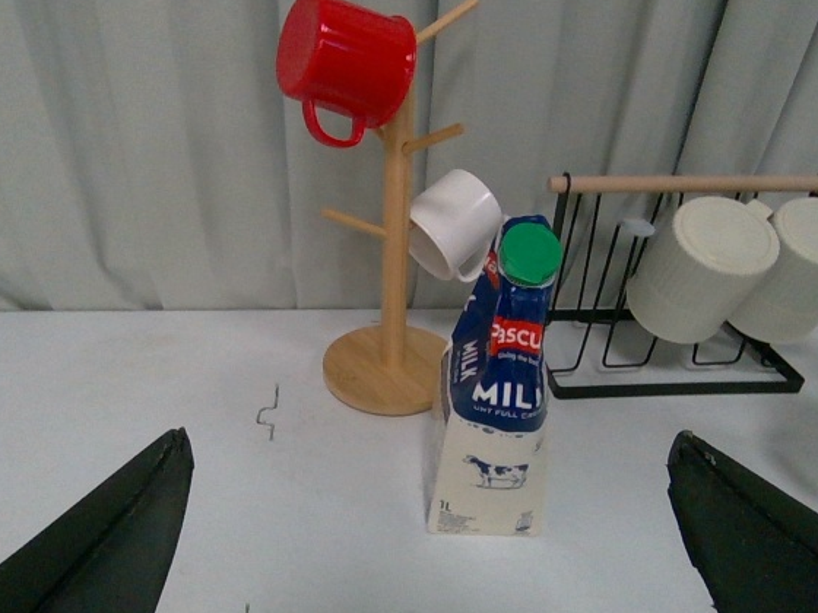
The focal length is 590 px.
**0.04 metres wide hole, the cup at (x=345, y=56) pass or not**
no

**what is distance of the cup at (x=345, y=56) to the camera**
35.4 centimetres

